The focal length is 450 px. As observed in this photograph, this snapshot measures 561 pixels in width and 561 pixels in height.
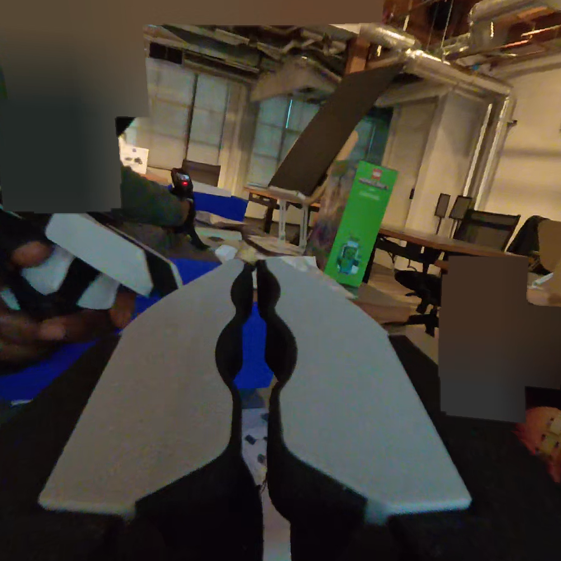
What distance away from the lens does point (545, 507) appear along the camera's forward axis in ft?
0.210

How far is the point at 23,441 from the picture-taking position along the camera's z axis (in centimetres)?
6.9

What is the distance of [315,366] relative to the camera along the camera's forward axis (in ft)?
0.284

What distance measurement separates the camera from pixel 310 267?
0.983m

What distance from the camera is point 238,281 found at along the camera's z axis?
113 millimetres

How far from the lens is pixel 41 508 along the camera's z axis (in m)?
0.060

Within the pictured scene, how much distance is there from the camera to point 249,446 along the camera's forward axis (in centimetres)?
39.5

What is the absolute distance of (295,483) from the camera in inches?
2.70

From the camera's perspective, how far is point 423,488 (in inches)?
2.58
